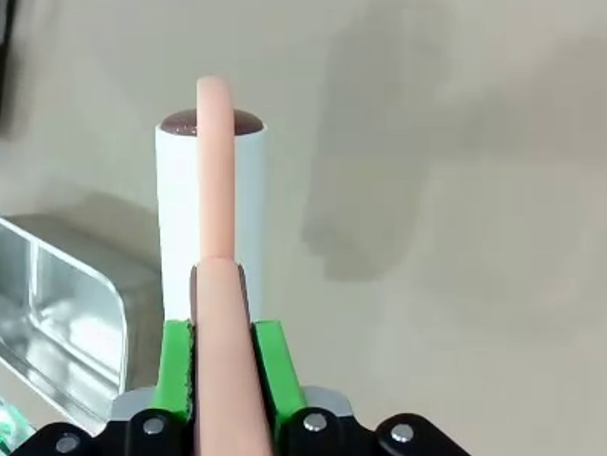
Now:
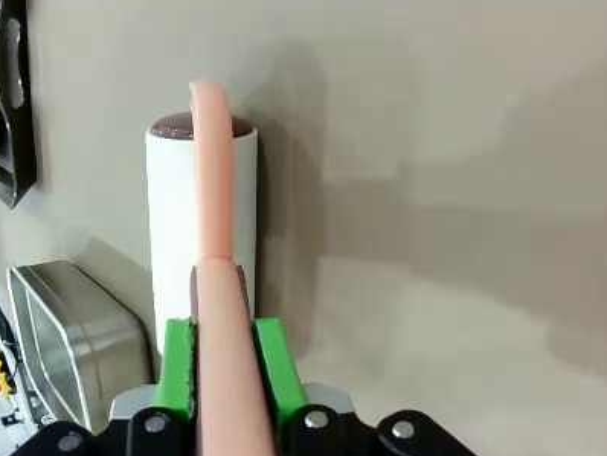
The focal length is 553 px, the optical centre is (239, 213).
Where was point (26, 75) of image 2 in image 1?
[11, 12]
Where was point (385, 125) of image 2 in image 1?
[527, 130]
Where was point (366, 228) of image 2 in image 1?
[495, 201]
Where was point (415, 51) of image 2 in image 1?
[562, 85]
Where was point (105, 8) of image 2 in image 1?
out of view
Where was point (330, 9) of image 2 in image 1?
[494, 38]
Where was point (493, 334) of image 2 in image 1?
[585, 278]
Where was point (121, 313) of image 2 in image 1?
[145, 270]
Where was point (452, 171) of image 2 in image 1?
[574, 169]
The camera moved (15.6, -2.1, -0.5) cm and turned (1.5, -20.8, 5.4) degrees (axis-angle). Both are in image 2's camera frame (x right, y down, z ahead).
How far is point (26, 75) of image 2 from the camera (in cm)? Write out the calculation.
Same point in image 1: (11, 12)
Lens distortion: too large to triangulate
Depth by eye ≈ 49.1 cm
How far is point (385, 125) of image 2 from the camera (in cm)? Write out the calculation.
Same point in image 1: (527, 130)
Lens distortion: too large to triangulate
Depth by eye ≈ 17.5 cm
